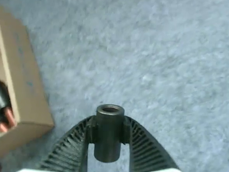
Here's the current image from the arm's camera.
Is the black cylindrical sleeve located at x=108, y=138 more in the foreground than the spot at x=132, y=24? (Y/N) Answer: Y
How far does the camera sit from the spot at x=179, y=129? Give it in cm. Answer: 16 cm
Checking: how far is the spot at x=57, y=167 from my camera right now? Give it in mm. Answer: 79 mm
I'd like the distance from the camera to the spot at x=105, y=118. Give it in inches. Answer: 4 in
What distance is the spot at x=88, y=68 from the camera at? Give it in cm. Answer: 20 cm
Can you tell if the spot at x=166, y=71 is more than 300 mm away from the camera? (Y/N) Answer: N
